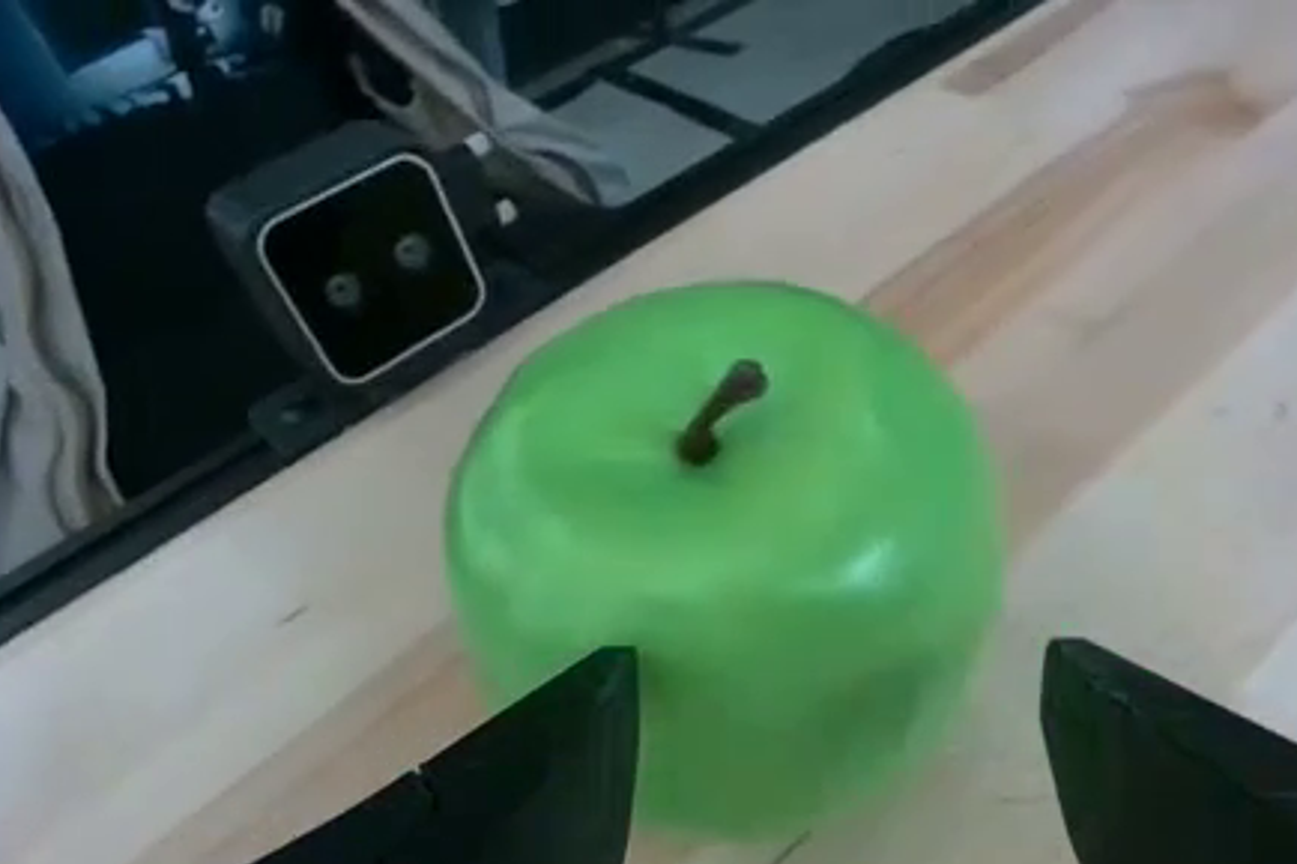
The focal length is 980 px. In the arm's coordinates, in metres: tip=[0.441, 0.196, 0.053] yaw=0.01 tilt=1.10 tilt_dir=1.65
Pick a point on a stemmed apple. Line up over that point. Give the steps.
Stemmed apple: pixel (724, 554)
Spot straight below the gripper: (875, 791)
Gap right in the image ≈ -0.014 m
Gap up in the image ≈ 0.015 m
Image right, in the arm's axes = (cos(yaw), sin(yaw)) = (cos(0.01), sin(0.01)) = (1.000, 0.010)
Image up, in the arm's axes = (-sin(yaw), cos(yaw)) = (-0.010, 1.000)
Move = gap right × image right + gap up × image up = -0.014 × (1.000, 0.010) + 0.015 × (-0.010, 1.000) = (-0.014, 0.015) m
Goal = tip + move = (0.441, 0.196) + (-0.014, 0.015) = (0.427, 0.211) m
Distance to move = √((-0.014)² + 0.015²) = 0.021 m
Already lined up (within 0.02 m)? 0.021 ≥ 0.02, so no
